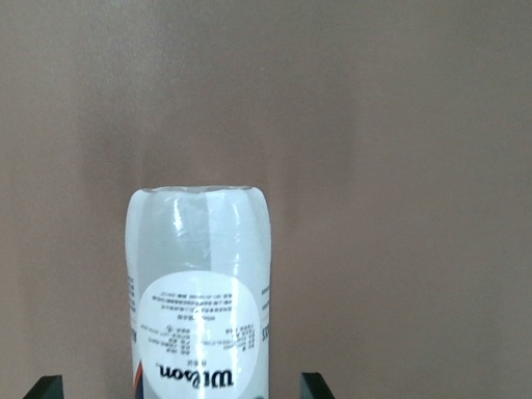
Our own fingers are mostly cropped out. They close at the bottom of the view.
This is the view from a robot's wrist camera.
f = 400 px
The horizontal and vertical correction to target the can located at (198, 357) is 0.7 centimetres to the right and 1.3 centimetres up.
